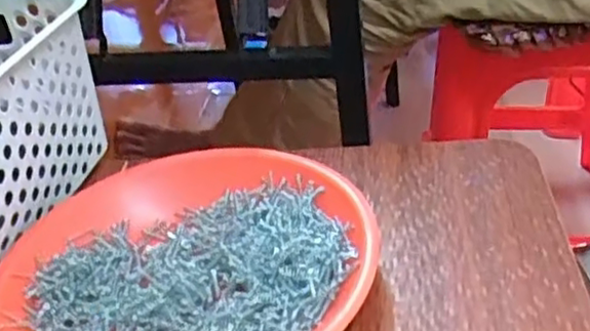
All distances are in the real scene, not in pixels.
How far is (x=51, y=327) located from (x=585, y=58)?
639 mm

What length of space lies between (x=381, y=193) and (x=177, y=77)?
32.7cm

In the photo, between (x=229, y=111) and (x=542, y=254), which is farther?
(x=229, y=111)

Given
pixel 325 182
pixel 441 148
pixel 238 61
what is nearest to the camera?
pixel 325 182

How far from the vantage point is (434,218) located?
16.30 inches

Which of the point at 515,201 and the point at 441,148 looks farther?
the point at 441,148

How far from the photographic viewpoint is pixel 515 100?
44.88 inches

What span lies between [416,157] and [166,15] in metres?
1.356

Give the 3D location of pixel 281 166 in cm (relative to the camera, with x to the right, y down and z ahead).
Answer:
(-0.7, 0.0, 42.6)

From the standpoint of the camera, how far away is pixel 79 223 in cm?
41.5

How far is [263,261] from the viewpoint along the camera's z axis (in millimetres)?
356

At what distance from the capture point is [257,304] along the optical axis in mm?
336

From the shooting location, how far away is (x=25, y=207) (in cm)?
40.4

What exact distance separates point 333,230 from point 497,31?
18.35 inches

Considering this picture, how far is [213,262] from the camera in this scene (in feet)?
1.211

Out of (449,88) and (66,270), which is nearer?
(66,270)

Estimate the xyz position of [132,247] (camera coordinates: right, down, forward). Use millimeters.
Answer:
(-91, 47, 405)

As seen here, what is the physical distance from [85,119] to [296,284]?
20.5 centimetres

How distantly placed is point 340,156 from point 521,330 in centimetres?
18.2

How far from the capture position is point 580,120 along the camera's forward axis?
45.69 inches

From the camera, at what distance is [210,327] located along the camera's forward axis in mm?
335

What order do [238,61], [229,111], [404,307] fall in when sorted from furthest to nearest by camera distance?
[229,111]
[238,61]
[404,307]

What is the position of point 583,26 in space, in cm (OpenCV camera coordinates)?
(32.5, -15.8, 71.9)
